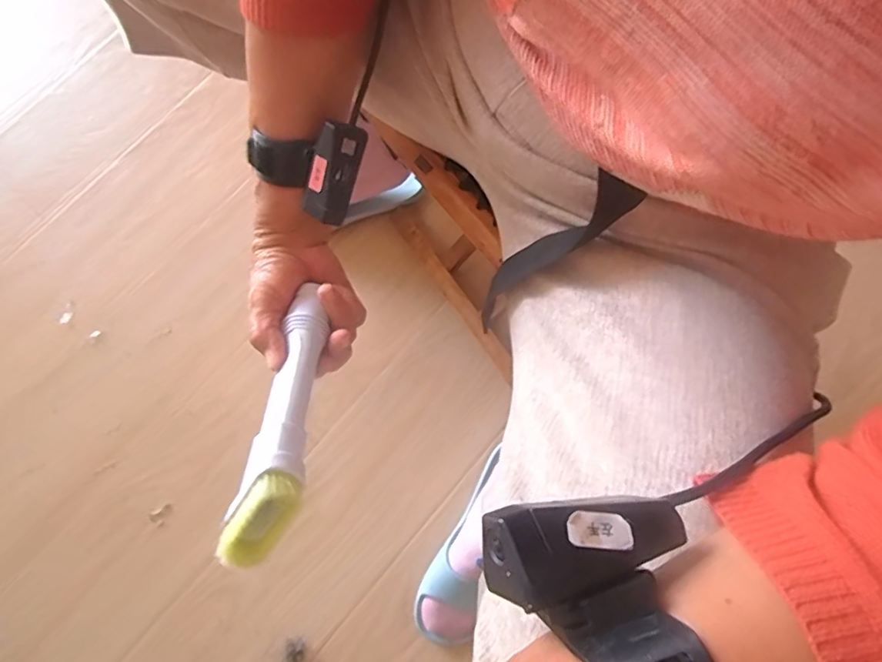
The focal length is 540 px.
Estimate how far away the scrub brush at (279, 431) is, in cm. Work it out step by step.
Edges: (317, 284), (230, 567)
Physical span parallel to the image plane ≈ 20.6 cm
Apparent span = √((317 − 230)² + (567 − 284)²) = 296 px
Depth = focal length × physical span / apparent span = 540 × 20.6 / 296 = 37.6 cm
